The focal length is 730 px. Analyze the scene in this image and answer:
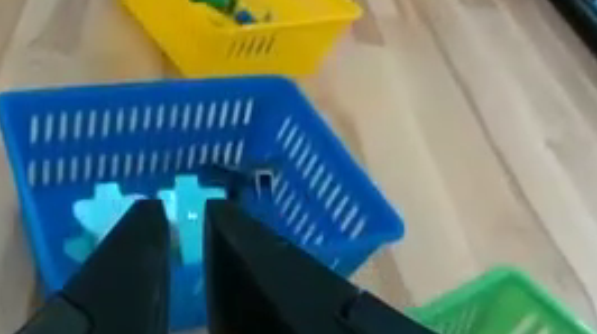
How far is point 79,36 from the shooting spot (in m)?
0.453

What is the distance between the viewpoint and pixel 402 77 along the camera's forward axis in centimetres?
53.0

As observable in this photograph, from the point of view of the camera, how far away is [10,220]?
0.323 m

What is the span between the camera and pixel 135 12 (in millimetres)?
482

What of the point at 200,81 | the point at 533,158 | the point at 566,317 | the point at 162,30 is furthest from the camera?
the point at 533,158

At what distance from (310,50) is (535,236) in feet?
0.533

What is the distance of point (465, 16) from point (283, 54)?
24.5cm

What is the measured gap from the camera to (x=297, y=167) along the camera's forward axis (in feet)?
1.198

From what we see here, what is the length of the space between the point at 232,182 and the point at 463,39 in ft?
1.008

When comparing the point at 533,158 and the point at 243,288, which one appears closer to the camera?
the point at 243,288

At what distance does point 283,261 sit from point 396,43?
49.4cm

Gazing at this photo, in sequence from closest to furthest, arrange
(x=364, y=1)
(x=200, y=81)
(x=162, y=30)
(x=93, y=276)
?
(x=93, y=276) → (x=200, y=81) → (x=162, y=30) → (x=364, y=1)

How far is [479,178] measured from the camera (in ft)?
1.521

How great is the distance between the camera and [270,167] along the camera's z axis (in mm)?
380

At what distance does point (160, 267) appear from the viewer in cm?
8.4

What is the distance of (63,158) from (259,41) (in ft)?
0.479

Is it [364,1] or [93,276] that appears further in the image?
[364,1]

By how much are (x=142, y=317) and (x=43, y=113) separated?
0.261 m

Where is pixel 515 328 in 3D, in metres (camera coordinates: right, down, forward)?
(0.083, 0.063, 0.321)

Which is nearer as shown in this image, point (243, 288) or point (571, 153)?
point (243, 288)

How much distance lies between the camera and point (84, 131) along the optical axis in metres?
0.327

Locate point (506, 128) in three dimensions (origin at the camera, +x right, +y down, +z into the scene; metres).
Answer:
(0.130, -0.026, 0.516)

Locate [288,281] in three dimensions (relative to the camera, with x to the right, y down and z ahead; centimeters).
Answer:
(-0.2, 1.2, 8.2)
